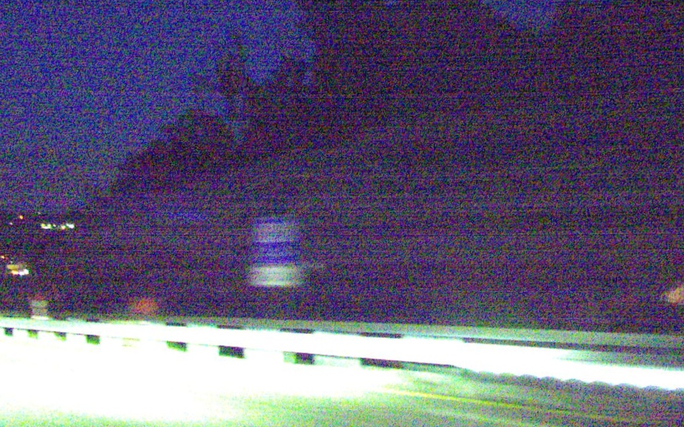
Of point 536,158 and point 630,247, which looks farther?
point 536,158

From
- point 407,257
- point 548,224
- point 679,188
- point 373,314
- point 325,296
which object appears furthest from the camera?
point 325,296

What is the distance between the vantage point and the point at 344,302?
66.3 metres

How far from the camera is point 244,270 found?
7897cm

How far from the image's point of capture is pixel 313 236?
235 feet

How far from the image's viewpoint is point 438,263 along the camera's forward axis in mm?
59486

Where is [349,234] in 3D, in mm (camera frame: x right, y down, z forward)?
(782, 2145, 67947)

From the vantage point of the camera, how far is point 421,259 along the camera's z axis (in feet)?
200

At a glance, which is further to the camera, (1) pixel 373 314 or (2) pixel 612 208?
(1) pixel 373 314

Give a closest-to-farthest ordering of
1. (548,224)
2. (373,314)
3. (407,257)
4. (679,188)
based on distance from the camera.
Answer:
(679,188)
(548,224)
(373,314)
(407,257)

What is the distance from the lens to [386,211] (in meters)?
65.4

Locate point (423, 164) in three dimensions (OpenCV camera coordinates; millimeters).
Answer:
(8070, -4651, 65674)

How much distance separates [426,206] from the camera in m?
62.2

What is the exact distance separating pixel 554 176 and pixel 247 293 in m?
38.7

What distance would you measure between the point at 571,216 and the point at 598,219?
7.26 ft

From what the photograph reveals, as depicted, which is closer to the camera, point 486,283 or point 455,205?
point 486,283

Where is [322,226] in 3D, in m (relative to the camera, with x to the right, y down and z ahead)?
(-2.06, 1.41, 71.00)

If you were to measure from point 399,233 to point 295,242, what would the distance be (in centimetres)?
1485

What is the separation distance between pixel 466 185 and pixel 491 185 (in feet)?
7.56

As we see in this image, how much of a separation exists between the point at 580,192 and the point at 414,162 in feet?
92.9

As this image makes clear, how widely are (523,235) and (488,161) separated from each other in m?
9.14

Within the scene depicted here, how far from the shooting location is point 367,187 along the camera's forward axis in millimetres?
67808

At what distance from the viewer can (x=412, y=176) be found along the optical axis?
6548cm
